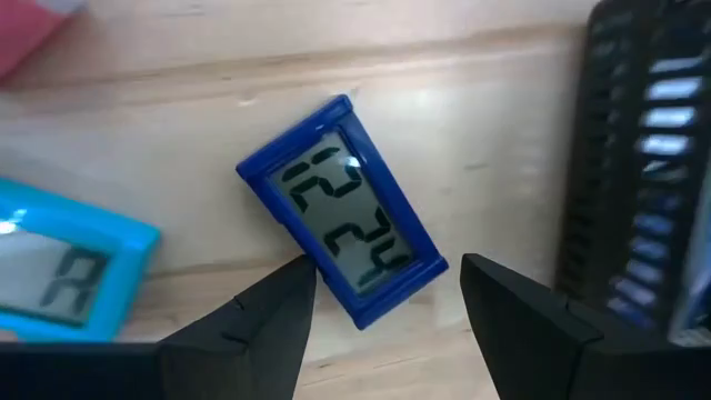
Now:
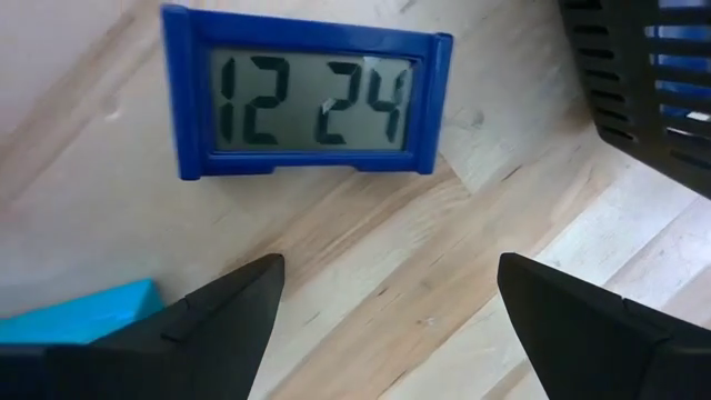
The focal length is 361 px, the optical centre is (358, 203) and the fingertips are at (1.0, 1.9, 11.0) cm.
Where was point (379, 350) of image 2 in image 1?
out of view
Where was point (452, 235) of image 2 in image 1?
[401, 351]
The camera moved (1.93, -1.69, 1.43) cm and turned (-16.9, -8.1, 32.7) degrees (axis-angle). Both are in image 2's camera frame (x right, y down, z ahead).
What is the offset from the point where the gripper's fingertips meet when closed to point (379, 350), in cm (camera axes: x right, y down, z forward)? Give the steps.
Same point in image 1: out of view, so can't triangulate
Estimated depth ≈ 13.4 cm
Right of the camera = (x - centre x) · depth / focal length = (379 - 358) · 13.4 / 361 = 0.8 cm
Down from the camera = (y - centre y) · depth / focal length = (350 - 203) · 13.4 / 361 = 5.5 cm
Offset = (right, down, depth) - fingertips = (0.8, 5.5, 13.4) - (1.0, 1.9, 11.0) = (-0.2, 3.6, 2.4) cm
Between the fingers? no
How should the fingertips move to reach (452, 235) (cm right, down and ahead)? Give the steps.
Same point in image 1: (401, 351)
Lens distortion: small
With the camera's turn undone = (401, 351) rotated by (16.9, 8.1, -32.7) degrees = (491, 187)
Disparity in y = 187 - 235 = -48 px
Pixels from centre = 187 - 203 = -16 px
Depth = (focal length · move down - pixels from centre · move ahead) / disparity = (361 · (-1.69) - (-16) · 1.43) / (-48) = (-610.09 - (-22.88)) / (-48) = -587.21 / (-48) = 12.2 cm
Right of the camera = (x - centre x) · depth / focal length = (452 - 358) · 12.2 / 361 = 3.2 cm
Down from the camera = (y - centre y) · depth / focal length = (235 - 203) · 12.2 / 361 = 1.1 cm
Offset = (right, down, depth) - fingertips = (3.2, 1.1, 12.2) - (1.0, 1.9, 11.0) = (2.2, -0.8, 1.2) cm
Between the fingers? maybe
